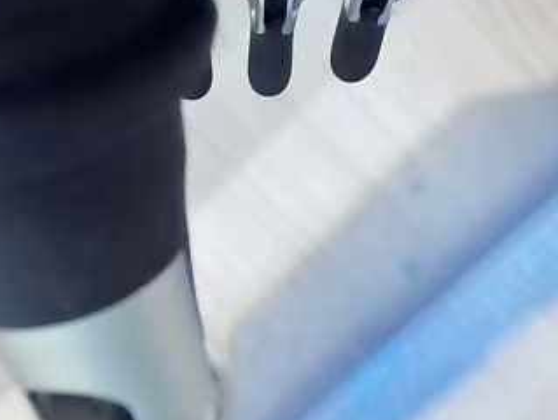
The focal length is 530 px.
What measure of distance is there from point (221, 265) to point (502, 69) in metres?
0.301

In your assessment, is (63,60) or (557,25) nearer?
(63,60)

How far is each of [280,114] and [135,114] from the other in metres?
0.430

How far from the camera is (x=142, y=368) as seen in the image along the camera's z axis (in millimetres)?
69

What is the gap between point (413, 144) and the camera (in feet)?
1.613

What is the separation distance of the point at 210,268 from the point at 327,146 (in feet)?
0.511

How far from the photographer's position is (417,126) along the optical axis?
0.490m

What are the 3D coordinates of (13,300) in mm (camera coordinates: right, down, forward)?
(-31, 11, 59)

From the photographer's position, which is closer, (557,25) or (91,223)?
(91,223)

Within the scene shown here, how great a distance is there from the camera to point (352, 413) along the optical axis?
0.276 m

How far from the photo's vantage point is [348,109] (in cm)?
48.3

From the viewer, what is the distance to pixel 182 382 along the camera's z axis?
0.074 metres

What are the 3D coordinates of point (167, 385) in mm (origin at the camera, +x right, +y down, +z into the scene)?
(-16, 24, 73)

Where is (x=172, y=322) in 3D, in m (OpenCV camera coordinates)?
(-0.014, 0.015, 0.070)

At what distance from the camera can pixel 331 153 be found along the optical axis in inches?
19.22

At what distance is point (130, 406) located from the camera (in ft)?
0.231

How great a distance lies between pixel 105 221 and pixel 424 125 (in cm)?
46.2

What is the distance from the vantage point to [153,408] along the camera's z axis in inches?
2.85
